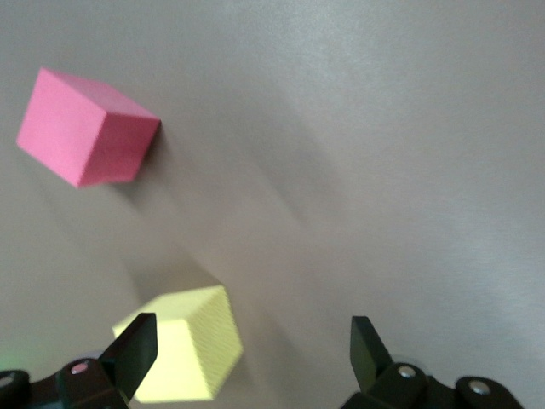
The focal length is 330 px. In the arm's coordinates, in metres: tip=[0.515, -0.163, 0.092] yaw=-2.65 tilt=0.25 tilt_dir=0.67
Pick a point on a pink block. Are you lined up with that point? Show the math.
Pink block: at (82, 128)
Going straight down, the gripper lands at: (292, 271)
Error right in the picture ≈ -0.131 m
Error up in the picture ≈ 0.110 m
Picture right, in the arm's axes = (cos(yaw), sin(yaw)) = (cos(-2.65), sin(-2.65)) = (-0.882, -0.472)
Picture up, in the arm's axes = (-sin(yaw), cos(yaw)) = (0.472, -0.882)
Move = error right · picture right + error up · picture up = -0.131 · (-0.882, -0.472) + 0.110 · (0.472, -0.882) = (0.167, -0.035) m
Goal = tip + move = (0.515, -0.163) + (0.167, -0.035) = (0.682, -0.198) m
Length of the move = √(0.167² + (-0.035)²) = 0.171 m
Lined up (within 0.02 m)? 0.171 ≥ 0.02, so no
